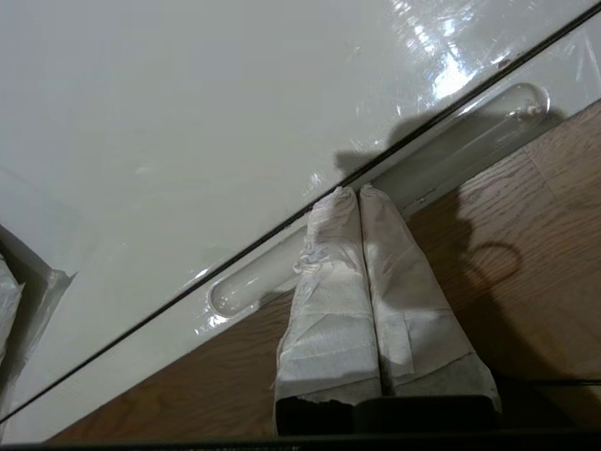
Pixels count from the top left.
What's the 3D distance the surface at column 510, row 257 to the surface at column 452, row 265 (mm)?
Approximately 92 mm.
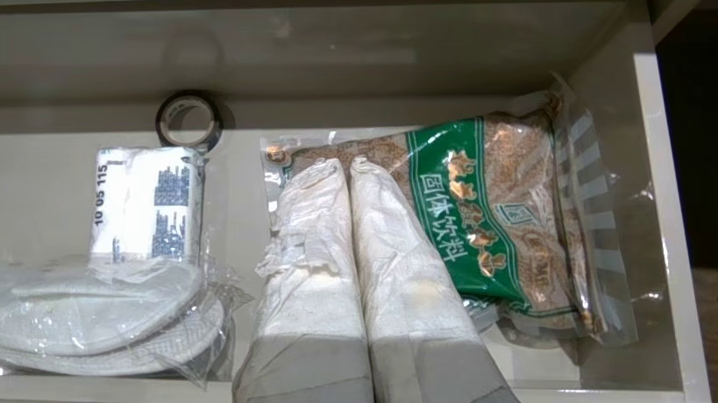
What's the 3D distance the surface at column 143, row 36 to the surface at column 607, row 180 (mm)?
Approximately 361 mm.
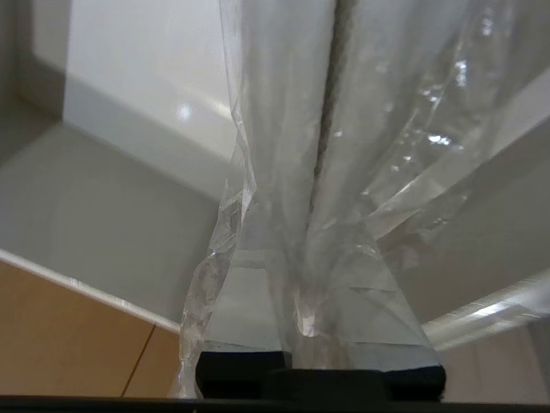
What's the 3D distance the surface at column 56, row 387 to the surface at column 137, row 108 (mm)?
Approximately 1275 mm.
